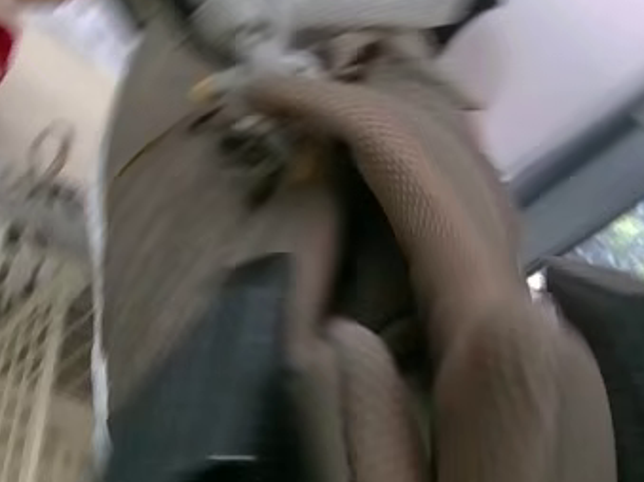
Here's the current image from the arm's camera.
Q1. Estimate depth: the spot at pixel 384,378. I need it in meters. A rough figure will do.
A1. Roughly 0.08m from the viewpoint.

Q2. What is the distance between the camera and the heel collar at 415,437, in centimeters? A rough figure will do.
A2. Maybe 7cm.

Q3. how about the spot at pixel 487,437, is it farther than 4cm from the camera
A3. yes

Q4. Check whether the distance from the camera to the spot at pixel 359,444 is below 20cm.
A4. yes

